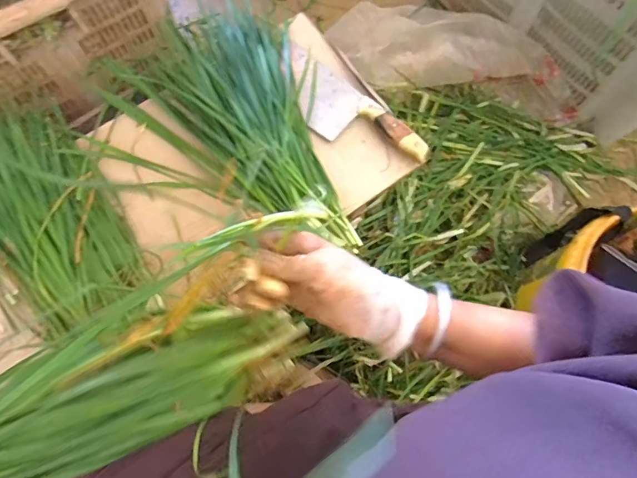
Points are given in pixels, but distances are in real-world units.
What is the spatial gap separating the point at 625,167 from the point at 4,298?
119.2cm

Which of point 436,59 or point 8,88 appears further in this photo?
point 436,59

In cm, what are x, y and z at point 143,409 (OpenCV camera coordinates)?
(-12.2, 11.9, 30.9)

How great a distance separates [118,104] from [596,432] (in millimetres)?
678

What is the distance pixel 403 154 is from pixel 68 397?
1.692ft

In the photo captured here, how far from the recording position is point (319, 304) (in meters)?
0.336

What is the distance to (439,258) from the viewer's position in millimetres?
885

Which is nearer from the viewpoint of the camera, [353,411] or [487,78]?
[353,411]

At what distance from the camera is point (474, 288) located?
0.832 metres

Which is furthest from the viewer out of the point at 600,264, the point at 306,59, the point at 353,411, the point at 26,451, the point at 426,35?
the point at 426,35

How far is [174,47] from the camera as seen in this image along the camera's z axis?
70.0 cm

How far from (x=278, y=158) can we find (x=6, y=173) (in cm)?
37.6

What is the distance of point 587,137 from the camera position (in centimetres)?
91.0

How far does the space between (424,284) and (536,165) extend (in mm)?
357

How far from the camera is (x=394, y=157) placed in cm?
65.3

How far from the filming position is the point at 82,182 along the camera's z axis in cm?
61.3

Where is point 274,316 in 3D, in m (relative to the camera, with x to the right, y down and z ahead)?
(-0.039, 0.069, 0.394)

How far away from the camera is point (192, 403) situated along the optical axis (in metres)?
0.332

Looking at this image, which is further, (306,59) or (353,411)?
(306,59)

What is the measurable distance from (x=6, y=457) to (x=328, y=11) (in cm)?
105.2

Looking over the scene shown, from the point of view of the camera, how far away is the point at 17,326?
572mm

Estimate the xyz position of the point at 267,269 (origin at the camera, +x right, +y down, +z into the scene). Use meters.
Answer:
(-0.038, 0.023, 0.334)

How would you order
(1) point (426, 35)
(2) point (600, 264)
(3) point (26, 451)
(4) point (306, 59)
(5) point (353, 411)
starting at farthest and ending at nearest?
(1) point (426, 35), (4) point (306, 59), (2) point (600, 264), (5) point (353, 411), (3) point (26, 451)
